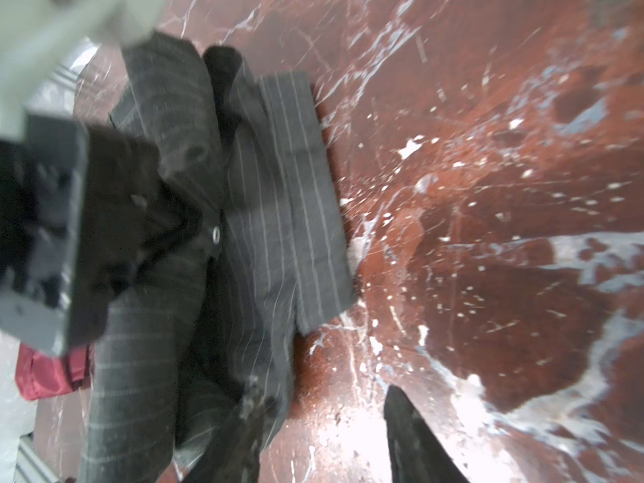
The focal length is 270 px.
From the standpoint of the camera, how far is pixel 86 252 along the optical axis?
79 millimetres

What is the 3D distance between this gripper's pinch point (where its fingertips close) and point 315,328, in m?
0.075

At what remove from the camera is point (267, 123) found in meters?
0.195

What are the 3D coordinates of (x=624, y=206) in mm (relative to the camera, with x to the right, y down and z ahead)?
(122, -13, 110)

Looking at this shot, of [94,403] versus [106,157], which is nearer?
[106,157]

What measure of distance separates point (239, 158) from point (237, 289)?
0.306 ft

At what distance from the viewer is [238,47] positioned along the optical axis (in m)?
0.272

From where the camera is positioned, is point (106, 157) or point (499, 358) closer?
point (106, 157)

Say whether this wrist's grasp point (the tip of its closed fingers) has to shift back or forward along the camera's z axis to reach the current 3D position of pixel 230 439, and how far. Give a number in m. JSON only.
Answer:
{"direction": "back", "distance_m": 0.025}

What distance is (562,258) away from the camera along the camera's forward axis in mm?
118

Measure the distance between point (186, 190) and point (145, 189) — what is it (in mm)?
74

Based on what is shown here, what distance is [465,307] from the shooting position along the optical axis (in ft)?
0.447

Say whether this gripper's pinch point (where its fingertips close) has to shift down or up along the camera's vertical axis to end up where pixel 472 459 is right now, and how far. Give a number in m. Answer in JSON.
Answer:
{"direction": "down", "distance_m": 0.044}

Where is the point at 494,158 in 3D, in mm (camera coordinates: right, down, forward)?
(87, -39, 138)

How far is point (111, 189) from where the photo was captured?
8.3cm

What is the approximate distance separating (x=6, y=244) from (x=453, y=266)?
0.568 feet

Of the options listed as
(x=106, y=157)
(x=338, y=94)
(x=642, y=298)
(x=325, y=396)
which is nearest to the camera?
(x=106, y=157)

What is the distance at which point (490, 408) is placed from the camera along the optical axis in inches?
4.94

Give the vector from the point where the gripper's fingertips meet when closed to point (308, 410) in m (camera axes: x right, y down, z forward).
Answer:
(-0.008, 0.054, 0.085)

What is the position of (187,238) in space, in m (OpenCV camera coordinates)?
(-0.083, -0.002, 0.168)

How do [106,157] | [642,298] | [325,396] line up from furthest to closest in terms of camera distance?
[325,396]
[642,298]
[106,157]

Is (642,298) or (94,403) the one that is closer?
(642,298)

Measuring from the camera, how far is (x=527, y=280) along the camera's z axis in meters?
0.124

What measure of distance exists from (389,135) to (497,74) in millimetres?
60

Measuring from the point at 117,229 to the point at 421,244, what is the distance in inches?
5.42

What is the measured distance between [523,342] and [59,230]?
177 millimetres

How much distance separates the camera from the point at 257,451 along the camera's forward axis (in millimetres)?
85
